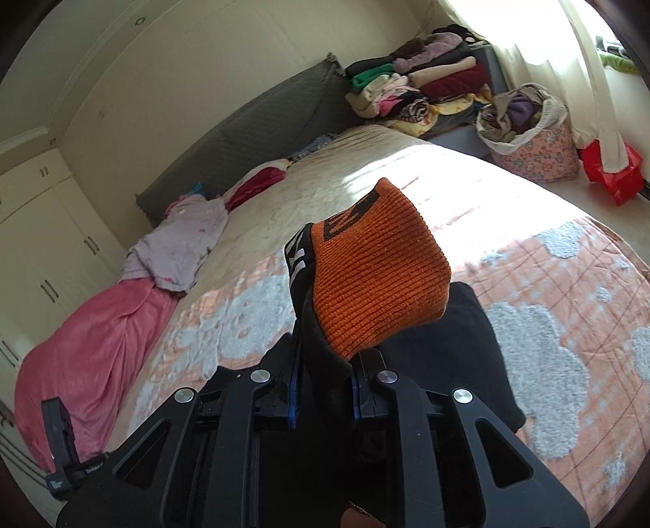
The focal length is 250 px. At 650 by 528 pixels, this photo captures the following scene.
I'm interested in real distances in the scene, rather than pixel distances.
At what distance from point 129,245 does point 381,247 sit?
10.211 feet

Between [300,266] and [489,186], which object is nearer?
[300,266]

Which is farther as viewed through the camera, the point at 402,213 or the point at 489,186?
the point at 489,186

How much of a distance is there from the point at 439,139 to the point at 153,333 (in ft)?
5.429

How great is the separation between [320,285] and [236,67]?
2.361 m

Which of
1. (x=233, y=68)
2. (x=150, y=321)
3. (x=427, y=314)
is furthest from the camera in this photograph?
(x=233, y=68)

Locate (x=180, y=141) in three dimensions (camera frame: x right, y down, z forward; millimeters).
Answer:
(-1297, -1143, 1791)

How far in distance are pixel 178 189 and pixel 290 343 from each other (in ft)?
7.462

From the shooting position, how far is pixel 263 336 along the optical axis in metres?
0.409

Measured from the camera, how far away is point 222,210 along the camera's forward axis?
4.827ft

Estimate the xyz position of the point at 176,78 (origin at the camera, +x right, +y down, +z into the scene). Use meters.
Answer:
(-1.328, -1.702, 1.477)

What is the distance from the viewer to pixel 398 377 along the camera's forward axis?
74mm

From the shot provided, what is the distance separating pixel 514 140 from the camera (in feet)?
2.687

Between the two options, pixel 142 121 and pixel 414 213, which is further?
pixel 142 121

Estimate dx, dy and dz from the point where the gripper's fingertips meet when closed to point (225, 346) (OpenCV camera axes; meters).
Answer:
(-0.189, 0.117, 0.311)

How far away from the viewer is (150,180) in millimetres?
1910

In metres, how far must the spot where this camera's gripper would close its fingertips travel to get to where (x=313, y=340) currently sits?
0.045

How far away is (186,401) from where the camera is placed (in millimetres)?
61

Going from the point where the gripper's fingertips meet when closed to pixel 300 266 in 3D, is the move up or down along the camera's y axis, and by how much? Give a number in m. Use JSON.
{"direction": "up", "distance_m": 0.037}

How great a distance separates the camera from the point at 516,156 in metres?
0.869

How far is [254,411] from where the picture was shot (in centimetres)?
6.2

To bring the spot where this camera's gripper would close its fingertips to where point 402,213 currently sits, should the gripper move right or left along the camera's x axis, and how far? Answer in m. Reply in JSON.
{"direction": "right", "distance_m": 0.028}

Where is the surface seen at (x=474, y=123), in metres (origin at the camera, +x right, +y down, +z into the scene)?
(0.893, -0.844, 1.093)

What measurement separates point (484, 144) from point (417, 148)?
861mm

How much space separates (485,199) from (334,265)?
16.08 inches

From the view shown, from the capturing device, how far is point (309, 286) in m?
0.099

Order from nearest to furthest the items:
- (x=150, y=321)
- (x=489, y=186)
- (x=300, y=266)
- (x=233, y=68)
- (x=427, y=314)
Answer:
(x=427, y=314)
(x=300, y=266)
(x=489, y=186)
(x=150, y=321)
(x=233, y=68)
